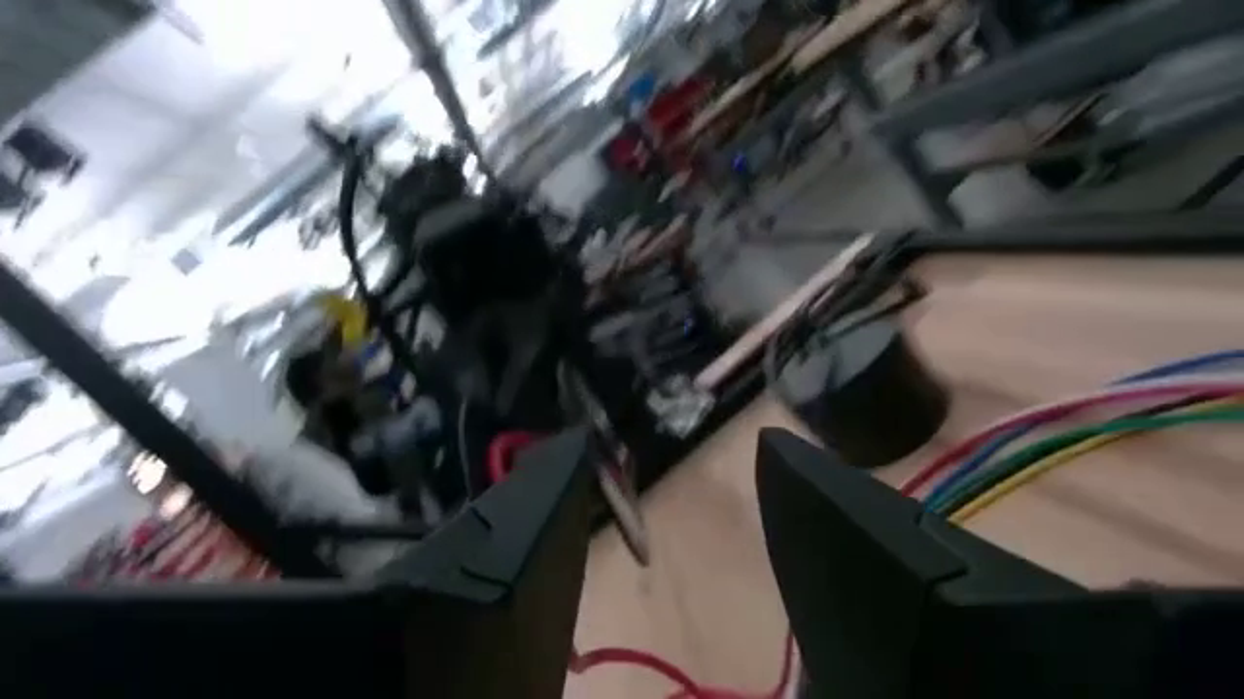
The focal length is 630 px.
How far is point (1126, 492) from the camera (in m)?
0.309
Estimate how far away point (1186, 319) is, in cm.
37.0
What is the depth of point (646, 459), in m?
0.697
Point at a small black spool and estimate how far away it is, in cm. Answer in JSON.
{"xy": [858, 387], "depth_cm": 42.9}
